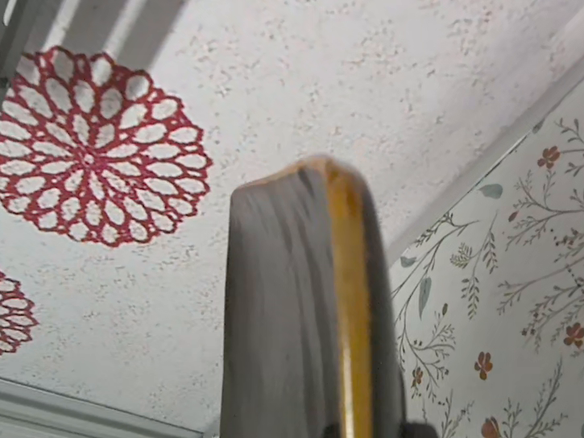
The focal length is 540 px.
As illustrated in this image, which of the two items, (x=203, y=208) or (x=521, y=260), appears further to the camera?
(x=203, y=208)

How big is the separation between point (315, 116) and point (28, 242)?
318mm

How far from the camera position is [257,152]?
50.4cm

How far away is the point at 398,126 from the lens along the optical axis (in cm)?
47.4

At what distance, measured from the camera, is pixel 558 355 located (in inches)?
12.37

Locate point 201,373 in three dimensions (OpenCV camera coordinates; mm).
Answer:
(-104, 177, 738)

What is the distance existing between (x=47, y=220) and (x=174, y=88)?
20.0 centimetres

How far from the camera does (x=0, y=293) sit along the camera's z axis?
25.40 inches

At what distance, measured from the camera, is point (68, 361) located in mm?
728

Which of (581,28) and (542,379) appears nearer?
(542,379)

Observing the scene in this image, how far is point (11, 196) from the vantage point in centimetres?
55.2

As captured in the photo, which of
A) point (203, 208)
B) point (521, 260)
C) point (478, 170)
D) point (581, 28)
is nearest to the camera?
point (521, 260)

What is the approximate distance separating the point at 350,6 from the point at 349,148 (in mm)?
130

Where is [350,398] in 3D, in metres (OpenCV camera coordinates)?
(0.010, 0.024, 0.083)

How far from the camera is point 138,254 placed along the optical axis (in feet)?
1.962

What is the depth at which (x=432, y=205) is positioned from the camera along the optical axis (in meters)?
0.516

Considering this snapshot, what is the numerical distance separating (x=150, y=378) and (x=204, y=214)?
0.282 meters

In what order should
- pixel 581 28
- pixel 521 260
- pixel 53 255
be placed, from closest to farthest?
pixel 521 260
pixel 581 28
pixel 53 255

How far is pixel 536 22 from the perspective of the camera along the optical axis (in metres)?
0.398

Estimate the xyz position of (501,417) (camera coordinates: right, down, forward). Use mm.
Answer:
(134, 116, 339)

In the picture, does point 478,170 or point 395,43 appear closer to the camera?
point 395,43

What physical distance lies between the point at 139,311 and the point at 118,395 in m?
0.170

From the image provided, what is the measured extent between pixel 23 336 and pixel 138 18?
420 millimetres
